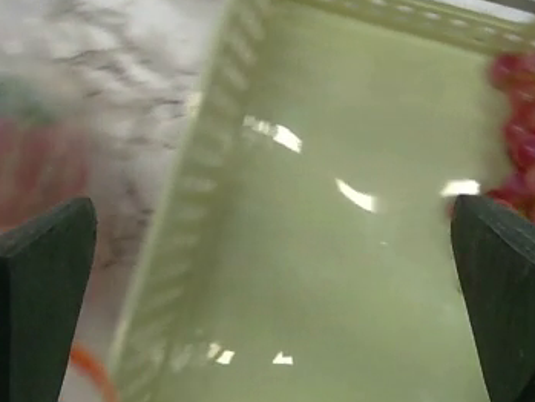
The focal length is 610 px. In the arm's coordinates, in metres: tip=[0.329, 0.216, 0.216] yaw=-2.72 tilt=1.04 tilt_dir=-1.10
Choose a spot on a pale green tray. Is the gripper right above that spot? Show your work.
Pale green tray: pixel (295, 359)
Going straight down, the gripper lands at: (311, 218)
Error right in the picture ≈ -0.010 m
Error up in the picture ≈ -0.079 m
Picture right, in the arm's axes = (cos(yaw), sin(yaw)) = (cos(-2.72), sin(-2.72)) = (-0.912, -0.409)
Picture up, in the arm's axes = (-sin(yaw), cos(yaw)) = (0.409, -0.912)
Move = error right × picture right + error up × picture up = -0.010 × (-0.912, -0.409) + (-0.079) × (0.409, -0.912) = (-0.023, 0.076) m
Goal = tip + move = (0.329, 0.216) + (-0.023, 0.076) = (0.306, 0.292) m
Distance to move = √((-0.023)² + 0.076²) = 0.079 m
Lined up (within 0.02 m)? 0.079 ≥ 0.02, so no
